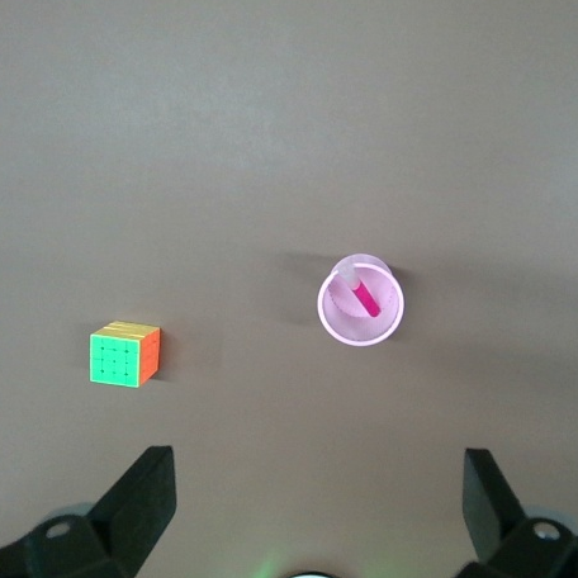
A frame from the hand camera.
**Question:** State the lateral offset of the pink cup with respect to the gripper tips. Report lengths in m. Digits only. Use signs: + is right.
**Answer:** 0.003

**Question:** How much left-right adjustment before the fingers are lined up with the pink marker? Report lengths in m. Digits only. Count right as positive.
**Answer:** 0.004

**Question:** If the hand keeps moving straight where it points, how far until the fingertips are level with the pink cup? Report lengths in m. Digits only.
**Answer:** 0.443

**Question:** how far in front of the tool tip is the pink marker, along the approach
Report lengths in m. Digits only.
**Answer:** 0.373

